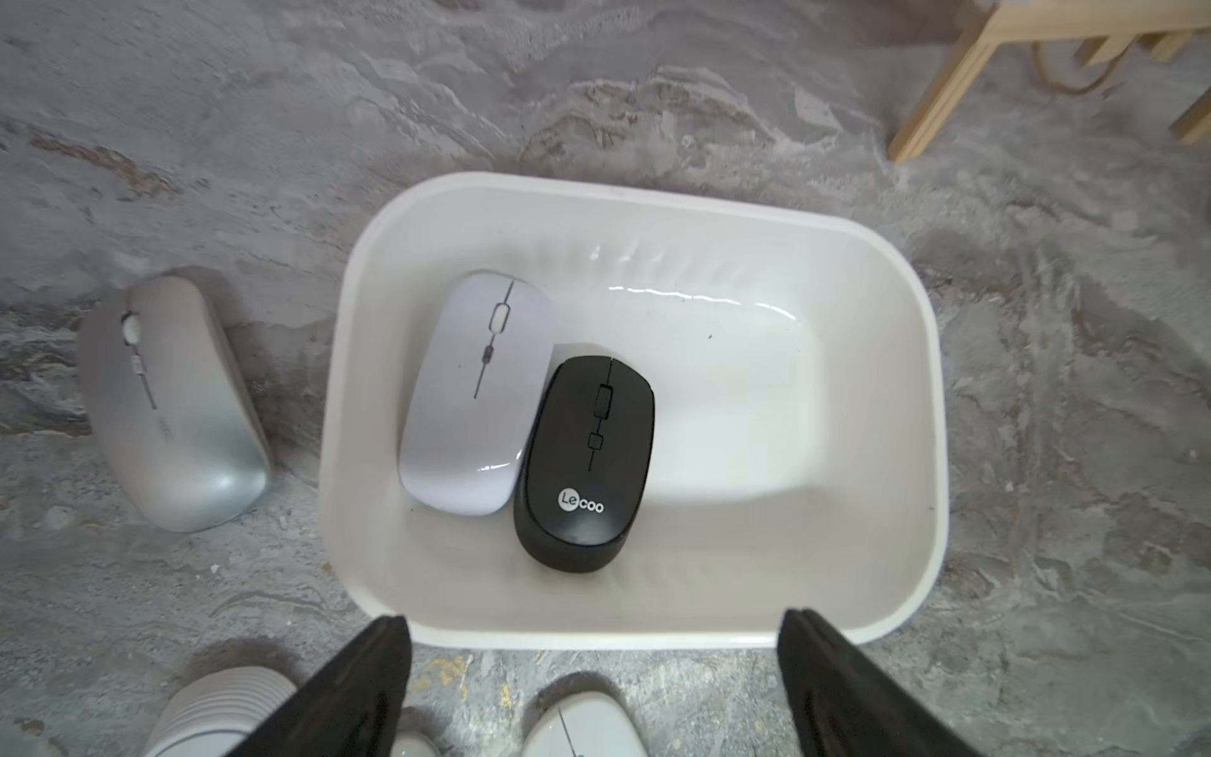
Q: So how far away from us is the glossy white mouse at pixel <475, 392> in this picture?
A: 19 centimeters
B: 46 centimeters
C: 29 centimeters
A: A
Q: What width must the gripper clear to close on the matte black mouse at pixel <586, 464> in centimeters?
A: 6 centimeters.
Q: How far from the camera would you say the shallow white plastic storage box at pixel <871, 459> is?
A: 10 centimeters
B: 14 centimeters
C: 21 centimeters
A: C
